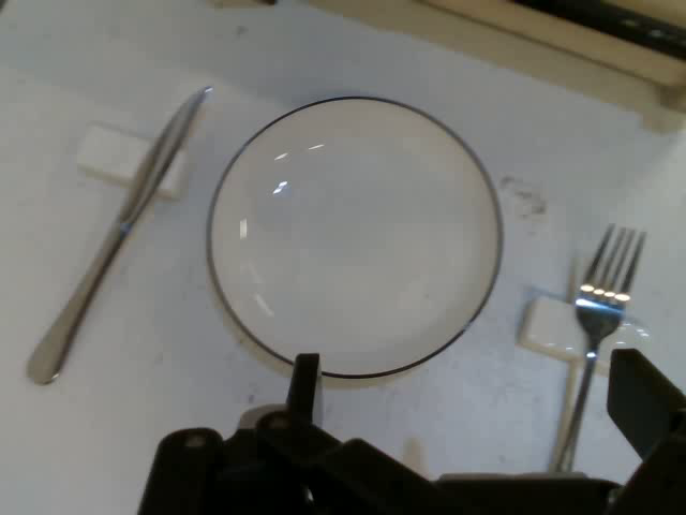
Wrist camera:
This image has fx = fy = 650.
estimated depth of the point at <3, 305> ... 43.4 cm
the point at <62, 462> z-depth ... 40.3 cm
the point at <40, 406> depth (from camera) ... 41.4 cm
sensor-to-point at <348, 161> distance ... 44.4 cm
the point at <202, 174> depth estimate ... 45.2 cm
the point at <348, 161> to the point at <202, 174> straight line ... 10.3 cm
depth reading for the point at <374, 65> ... 47.0 cm
